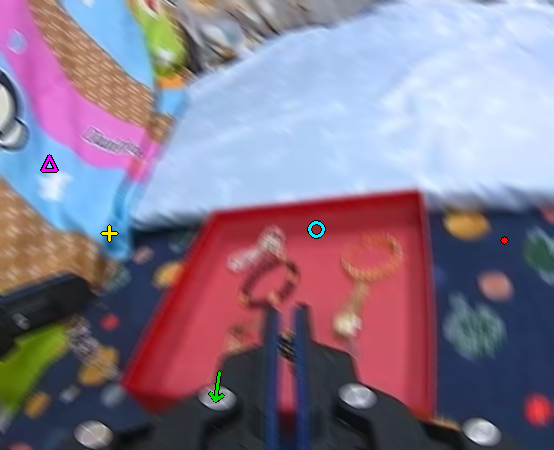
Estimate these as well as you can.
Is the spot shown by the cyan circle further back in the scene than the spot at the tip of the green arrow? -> Yes.
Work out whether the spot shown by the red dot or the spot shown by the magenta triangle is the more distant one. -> spot shown by the magenta triangle
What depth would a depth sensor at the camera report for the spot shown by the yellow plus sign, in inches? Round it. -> 21
